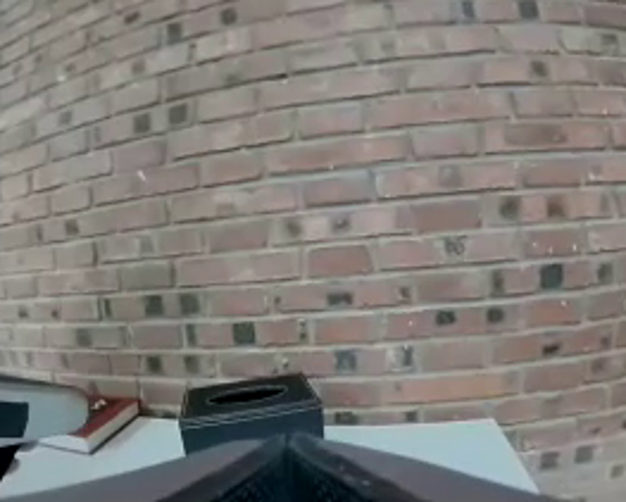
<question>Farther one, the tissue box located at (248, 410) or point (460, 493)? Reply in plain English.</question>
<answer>Between the tissue box located at (248, 410) and point (460, 493), the object deeper in the scene is the tissue box located at (248, 410).</answer>
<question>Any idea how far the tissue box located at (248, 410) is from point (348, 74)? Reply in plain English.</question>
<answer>Measured in 3D, the distance from the tissue box located at (248, 410) to point (348, 74) is 54.7cm.</answer>
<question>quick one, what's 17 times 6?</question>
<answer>17 times 6 is 102.</answer>
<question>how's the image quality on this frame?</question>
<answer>It's evenly lit but a bit soft, with wide-angle distortion bending the brick rows.</answer>
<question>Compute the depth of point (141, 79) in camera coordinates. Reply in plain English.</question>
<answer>From where the picture was taken, point (141, 79) is about 61.3cm away.</answer>
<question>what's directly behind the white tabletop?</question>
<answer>a brick wall</answer>
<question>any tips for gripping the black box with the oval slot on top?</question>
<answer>Close gently on its sides and keep the fingers clear of the slot, in case the walls are thin.</answer>
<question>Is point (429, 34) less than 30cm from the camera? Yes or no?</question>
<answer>no</answer>
